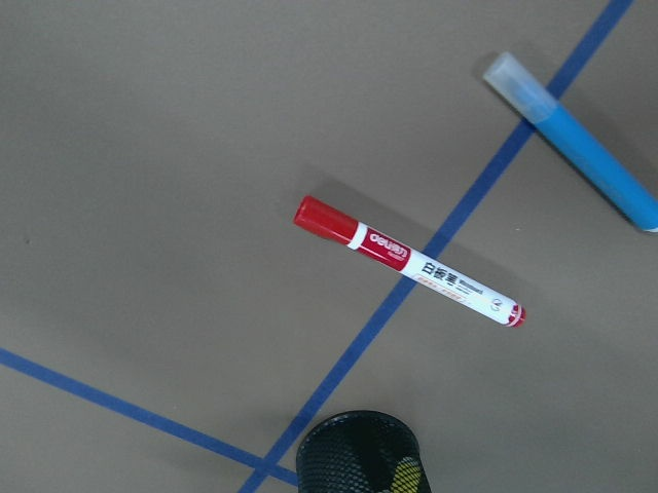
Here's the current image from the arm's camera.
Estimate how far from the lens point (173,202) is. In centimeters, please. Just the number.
23.7
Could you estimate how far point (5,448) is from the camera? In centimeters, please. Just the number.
28.3
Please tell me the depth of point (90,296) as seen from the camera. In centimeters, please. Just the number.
25.1
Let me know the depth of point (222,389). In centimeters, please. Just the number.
28.0
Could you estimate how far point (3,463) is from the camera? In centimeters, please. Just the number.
28.7
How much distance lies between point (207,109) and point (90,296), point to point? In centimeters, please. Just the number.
11.8
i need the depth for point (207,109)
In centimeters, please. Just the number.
22.2
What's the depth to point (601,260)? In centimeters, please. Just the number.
26.7
